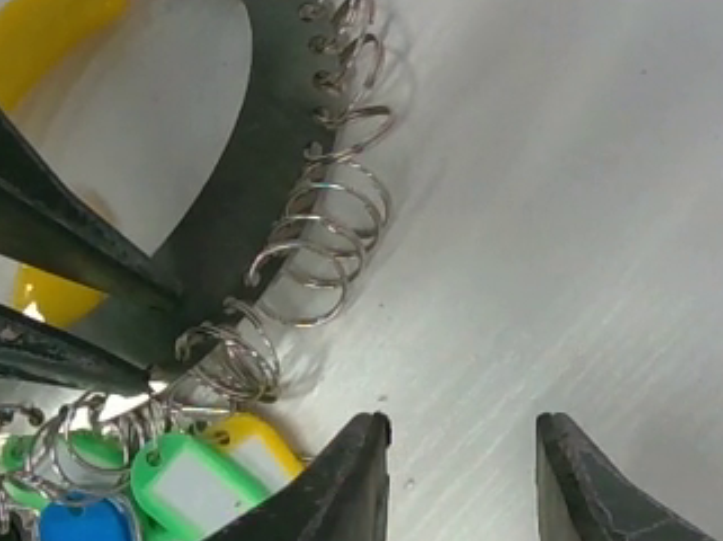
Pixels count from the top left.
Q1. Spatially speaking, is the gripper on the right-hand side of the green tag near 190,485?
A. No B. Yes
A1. B.

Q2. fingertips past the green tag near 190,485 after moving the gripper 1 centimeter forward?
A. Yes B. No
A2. B.

